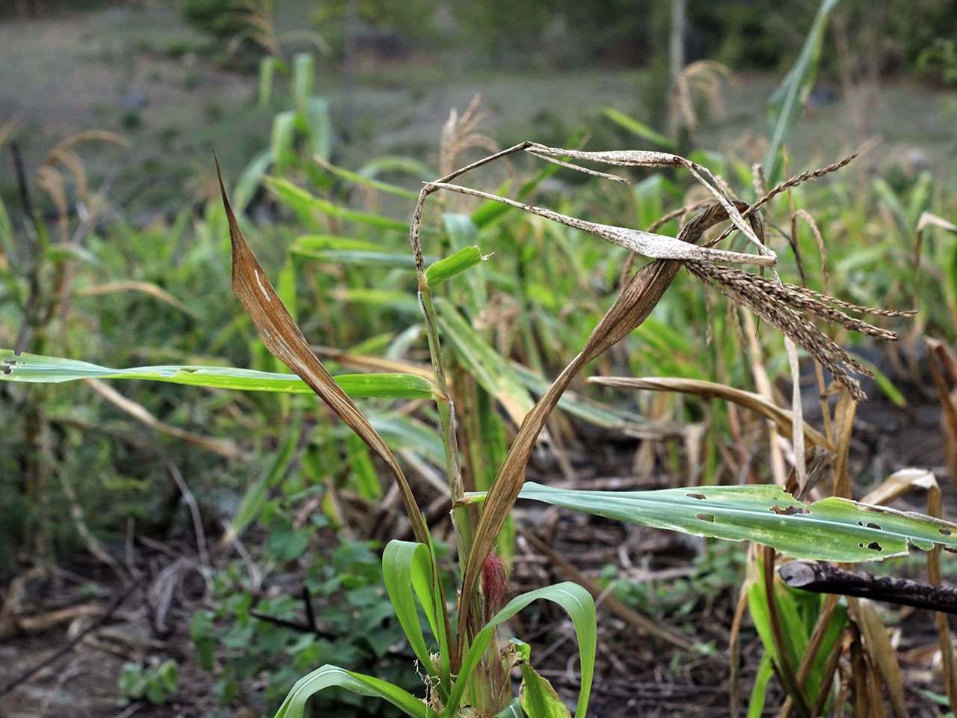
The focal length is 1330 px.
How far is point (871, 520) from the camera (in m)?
1.188
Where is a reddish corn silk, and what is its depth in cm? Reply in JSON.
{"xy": [494, 584], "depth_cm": 123.2}
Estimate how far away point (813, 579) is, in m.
1.345
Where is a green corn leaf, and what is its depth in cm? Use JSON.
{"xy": [403, 595], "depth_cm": 119.4}
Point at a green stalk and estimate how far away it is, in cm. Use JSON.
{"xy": [448, 426], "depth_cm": 120.6}
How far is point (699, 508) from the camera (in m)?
1.196
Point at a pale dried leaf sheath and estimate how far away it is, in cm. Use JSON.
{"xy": [303, 357], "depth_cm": 116.8}
